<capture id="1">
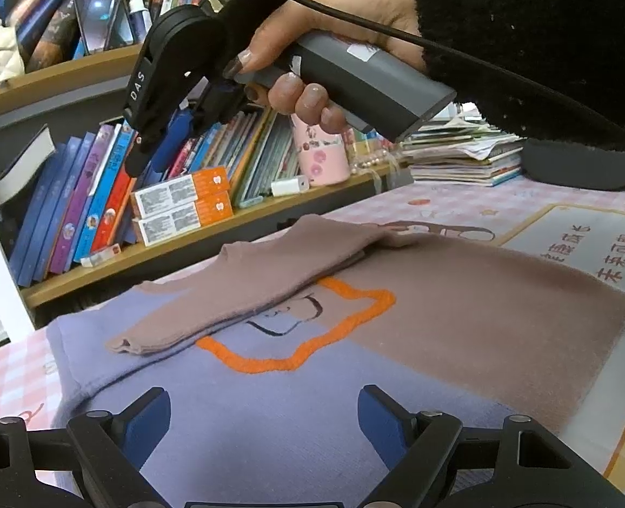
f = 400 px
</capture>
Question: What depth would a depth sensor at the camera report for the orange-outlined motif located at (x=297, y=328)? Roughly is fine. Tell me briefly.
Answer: 0.30 m or so.

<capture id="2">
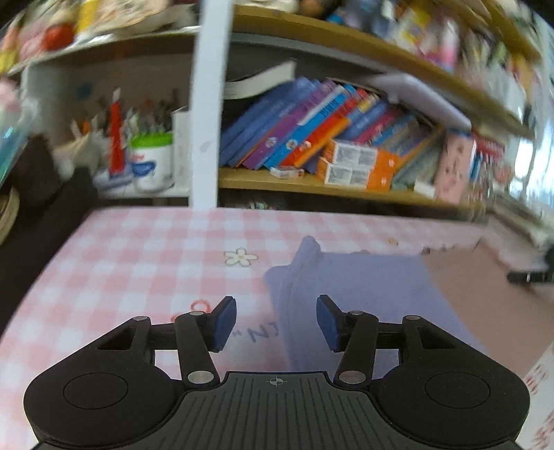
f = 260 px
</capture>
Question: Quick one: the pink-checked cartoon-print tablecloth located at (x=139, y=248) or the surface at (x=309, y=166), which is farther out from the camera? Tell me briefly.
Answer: It's the surface at (x=309, y=166).

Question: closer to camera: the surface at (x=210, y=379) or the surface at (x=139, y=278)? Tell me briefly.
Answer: The surface at (x=210, y=379), by the look of it.

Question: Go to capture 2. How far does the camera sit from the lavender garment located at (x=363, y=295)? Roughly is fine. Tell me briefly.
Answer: The lavender garment located at (x=363, y=295) sits about 0.24 m away.

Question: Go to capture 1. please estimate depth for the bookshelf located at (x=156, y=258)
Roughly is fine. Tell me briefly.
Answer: Somewhere near 0.56 m.

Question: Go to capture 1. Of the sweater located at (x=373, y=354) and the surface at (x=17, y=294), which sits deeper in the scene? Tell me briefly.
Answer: the surface at (x=17, y=294)

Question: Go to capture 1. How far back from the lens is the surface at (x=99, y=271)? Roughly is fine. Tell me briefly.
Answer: It's roughly 0.49 m from the lens.

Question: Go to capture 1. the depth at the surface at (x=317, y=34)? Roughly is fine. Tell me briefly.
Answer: Close to 0.20 m.

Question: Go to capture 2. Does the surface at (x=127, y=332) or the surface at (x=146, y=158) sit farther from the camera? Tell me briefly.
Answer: The surface at (x=146, y=158), it's more distant.

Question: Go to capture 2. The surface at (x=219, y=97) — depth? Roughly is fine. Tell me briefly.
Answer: Approximately 0.32 m.

